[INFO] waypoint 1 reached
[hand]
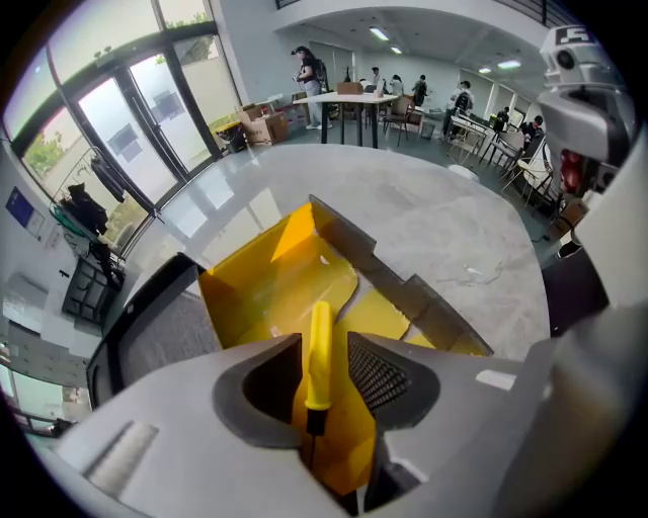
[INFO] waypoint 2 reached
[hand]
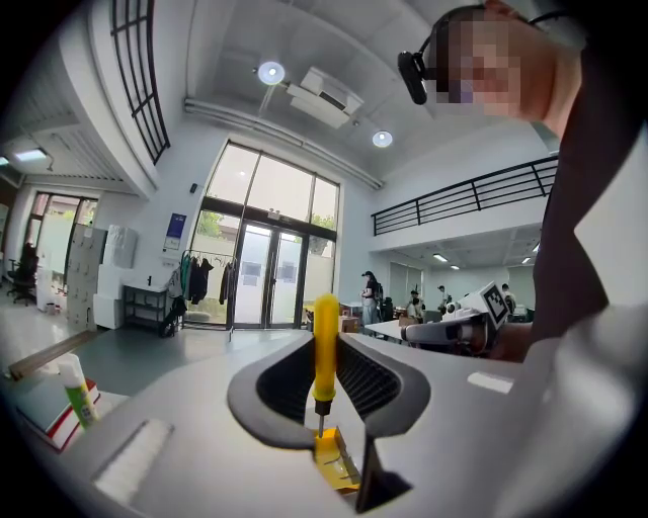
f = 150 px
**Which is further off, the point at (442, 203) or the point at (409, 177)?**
the point at (409, 177)

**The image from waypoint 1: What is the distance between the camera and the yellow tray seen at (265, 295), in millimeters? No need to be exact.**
143 mm

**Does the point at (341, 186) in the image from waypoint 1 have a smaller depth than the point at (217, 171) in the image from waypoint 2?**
yes

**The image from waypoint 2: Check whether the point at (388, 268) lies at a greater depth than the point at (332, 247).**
yes

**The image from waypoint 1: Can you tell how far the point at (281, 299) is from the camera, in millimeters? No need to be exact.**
140 mm

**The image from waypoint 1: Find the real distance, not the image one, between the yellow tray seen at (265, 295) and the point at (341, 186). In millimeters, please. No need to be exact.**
195 mm

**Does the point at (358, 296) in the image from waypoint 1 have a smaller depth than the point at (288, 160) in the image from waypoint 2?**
yes

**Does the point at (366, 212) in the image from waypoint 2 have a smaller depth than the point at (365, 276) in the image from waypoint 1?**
no

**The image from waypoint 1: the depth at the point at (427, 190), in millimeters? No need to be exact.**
214 mm

